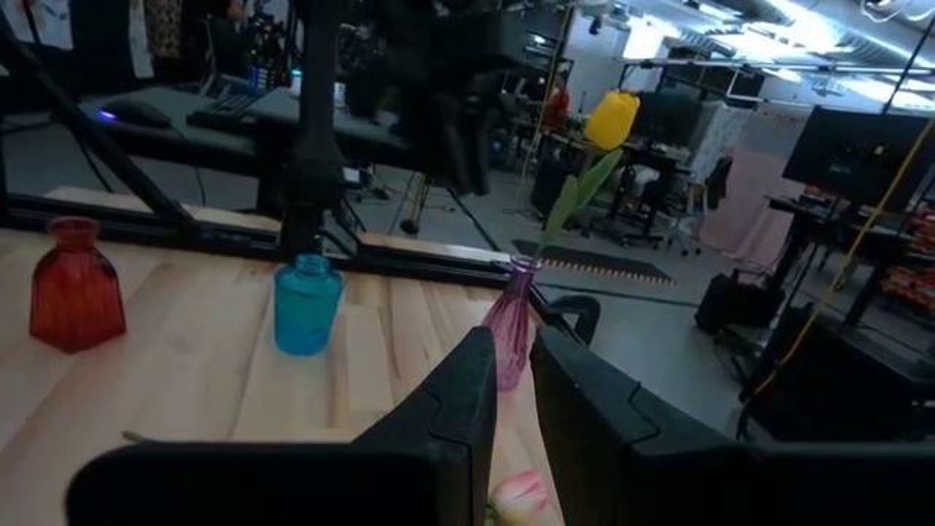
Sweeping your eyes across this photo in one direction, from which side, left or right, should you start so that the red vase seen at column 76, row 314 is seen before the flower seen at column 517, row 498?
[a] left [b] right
[a]
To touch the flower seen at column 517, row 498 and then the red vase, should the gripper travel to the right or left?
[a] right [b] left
[b]
